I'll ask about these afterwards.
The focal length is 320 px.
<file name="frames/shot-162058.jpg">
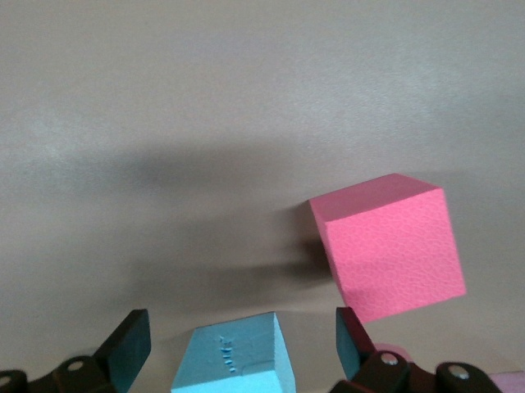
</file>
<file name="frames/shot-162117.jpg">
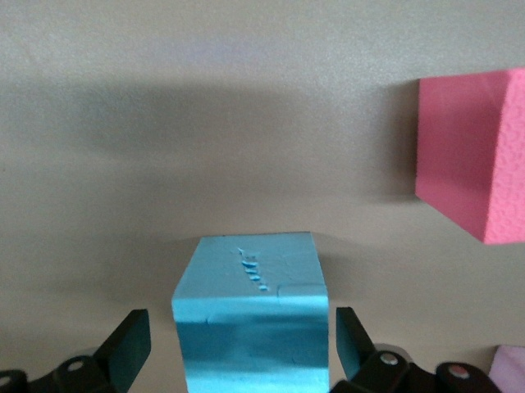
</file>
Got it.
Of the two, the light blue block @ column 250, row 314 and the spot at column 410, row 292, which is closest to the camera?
The light blue block @ column 250, row 314

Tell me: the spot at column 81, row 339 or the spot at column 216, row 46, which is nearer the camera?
The spot at column 216, row 46

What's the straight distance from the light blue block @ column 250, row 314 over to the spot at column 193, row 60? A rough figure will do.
117 millimetres

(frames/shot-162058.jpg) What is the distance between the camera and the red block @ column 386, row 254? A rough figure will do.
159 millimetres

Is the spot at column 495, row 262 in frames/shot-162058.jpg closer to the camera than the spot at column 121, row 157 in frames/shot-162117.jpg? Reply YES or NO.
NO

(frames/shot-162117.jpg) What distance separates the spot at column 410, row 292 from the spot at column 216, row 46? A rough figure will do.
171 millimetres

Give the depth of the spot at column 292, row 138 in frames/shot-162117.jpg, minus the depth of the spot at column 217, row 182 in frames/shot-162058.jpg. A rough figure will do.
-52 millimetres

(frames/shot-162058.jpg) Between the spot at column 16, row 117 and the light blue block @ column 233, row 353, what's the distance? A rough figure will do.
209 millimetres

